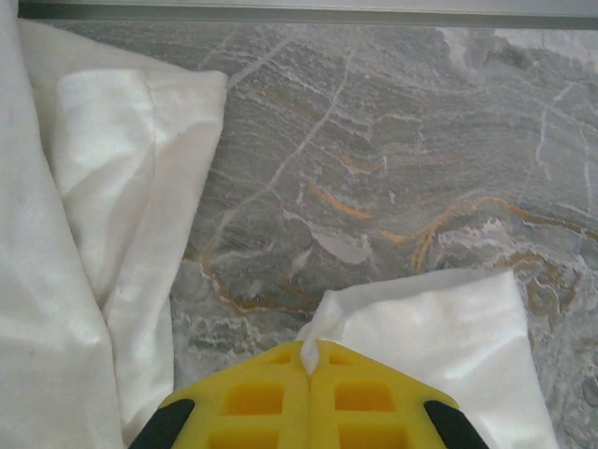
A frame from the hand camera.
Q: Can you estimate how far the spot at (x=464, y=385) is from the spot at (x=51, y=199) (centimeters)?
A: 17.5 centimeters
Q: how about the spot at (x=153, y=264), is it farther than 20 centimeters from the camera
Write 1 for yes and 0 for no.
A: 0
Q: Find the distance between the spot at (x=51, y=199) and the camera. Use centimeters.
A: 12.9 centimeters
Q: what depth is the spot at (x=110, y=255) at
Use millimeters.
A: 134 millimeters
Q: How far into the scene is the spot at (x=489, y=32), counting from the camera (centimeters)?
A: 18.1 centimeters
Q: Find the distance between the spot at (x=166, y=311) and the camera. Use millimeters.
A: 145 millimeters
